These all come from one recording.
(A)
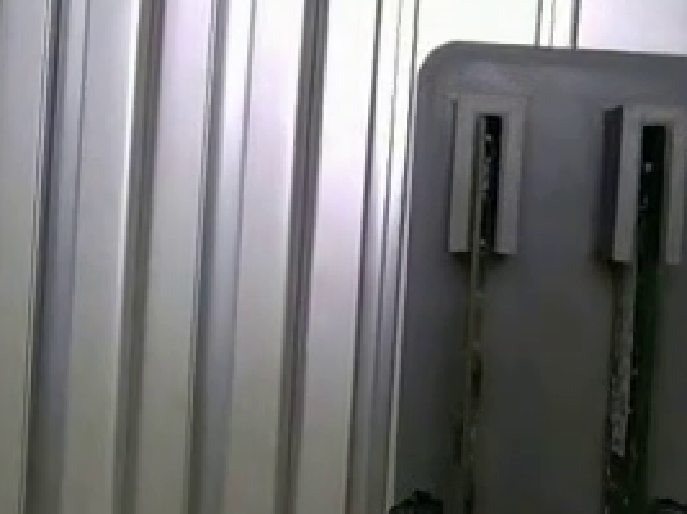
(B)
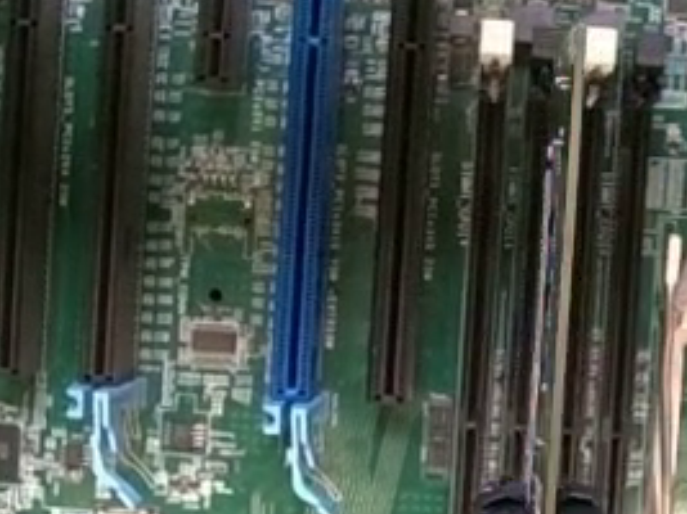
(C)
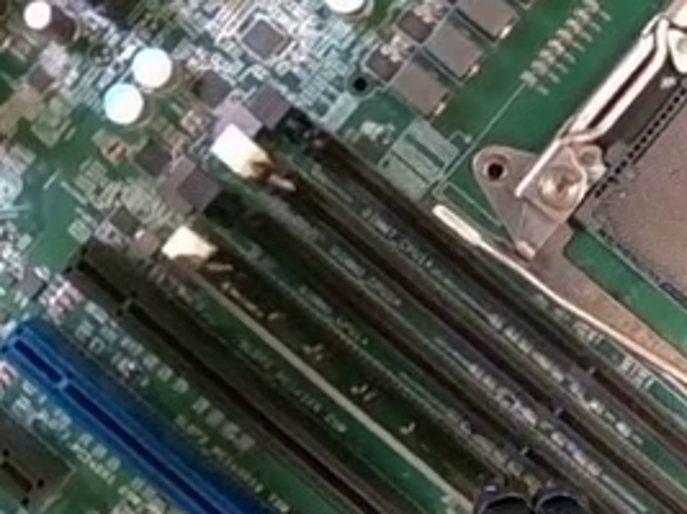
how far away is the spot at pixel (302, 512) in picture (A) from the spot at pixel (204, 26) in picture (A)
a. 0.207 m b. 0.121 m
b. 0.121 m

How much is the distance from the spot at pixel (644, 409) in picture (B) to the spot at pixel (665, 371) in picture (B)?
0.010 m

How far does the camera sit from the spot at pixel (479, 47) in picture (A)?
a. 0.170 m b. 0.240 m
b. 0.240 m

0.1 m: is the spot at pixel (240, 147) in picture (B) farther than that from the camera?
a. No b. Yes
b. Yes

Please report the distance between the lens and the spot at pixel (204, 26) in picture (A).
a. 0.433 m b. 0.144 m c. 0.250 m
c. 0.250 m

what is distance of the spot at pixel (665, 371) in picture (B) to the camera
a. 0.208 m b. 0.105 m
a. 0.208 m

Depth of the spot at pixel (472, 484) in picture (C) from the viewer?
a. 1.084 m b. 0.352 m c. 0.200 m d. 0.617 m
c. 0.200 m

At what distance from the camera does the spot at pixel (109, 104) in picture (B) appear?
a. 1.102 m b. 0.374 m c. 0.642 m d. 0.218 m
d. 0.218 m

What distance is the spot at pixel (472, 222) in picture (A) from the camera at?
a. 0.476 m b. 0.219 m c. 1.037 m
b. 0.219 m

